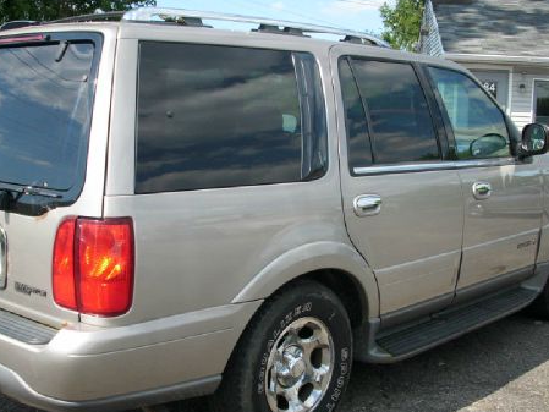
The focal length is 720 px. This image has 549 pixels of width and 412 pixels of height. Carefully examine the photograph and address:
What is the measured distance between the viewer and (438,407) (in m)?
3.87

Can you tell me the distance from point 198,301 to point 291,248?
518mm

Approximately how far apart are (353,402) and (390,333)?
1.42ft

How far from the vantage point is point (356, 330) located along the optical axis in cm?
367

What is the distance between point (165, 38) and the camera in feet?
9.39

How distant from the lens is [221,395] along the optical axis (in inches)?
121

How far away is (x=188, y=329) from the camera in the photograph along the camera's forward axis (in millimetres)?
2766

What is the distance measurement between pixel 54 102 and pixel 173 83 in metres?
0.47

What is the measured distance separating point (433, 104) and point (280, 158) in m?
1.37

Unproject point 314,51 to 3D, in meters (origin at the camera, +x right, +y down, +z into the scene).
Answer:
(0.20, -0.75, 3.49)

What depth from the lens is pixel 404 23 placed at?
3677 cm

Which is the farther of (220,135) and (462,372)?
(462,372)

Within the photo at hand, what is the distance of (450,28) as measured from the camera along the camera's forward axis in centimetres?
1944

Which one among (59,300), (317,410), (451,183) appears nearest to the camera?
(59,300)

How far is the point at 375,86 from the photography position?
12.5ft

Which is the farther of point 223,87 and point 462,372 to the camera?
point 462,372

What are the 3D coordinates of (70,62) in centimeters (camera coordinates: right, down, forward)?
(-81, -56, 282)

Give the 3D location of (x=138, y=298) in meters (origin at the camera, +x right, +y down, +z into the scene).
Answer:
(-0.50, 0.34, 2.62)

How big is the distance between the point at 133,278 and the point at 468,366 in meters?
2.70

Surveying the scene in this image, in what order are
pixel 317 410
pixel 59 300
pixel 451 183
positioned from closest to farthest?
pixel 59 300
pixel 317 410
pixel 451 183

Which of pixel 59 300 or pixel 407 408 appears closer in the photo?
pixel 59 300

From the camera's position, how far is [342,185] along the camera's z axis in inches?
134

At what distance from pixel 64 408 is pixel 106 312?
15.7 inches
